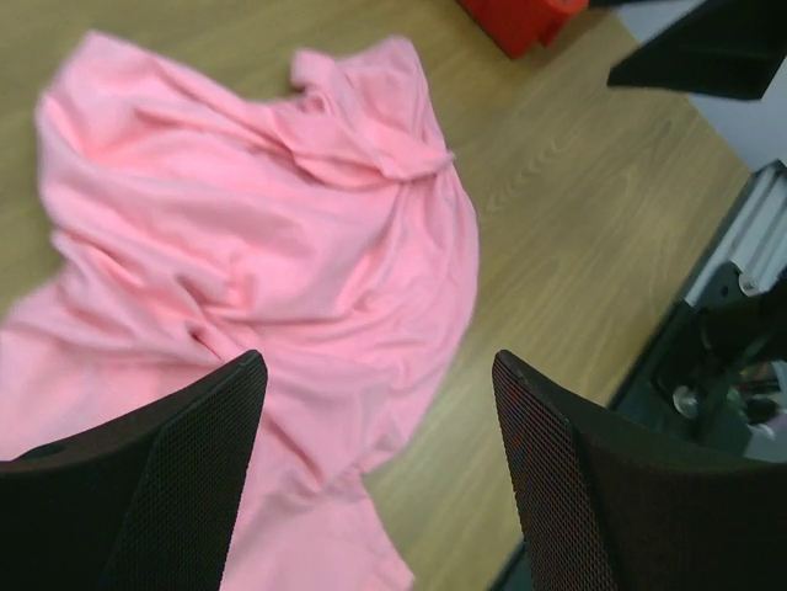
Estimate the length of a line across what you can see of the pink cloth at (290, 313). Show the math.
Actual size ≈ 28.7 cm
Edges: (14, 309), (469, 317)
Size in pixels = √((469 - 14)² + (317 - 309)²) = 455 px
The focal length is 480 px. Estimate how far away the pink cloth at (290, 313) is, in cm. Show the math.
Distance from the camera = focal length × actual size / size in pixels = 480 × 28.7 / 455 = 30.3 cm
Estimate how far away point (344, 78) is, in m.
0.363
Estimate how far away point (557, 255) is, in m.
0.434
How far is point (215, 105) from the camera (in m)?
0.337
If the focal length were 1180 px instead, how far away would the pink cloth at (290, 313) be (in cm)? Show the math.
Distance from the camera = focal length × actual size / size in pixels = 1180 × 28.7 / 455 = 74.4 cm
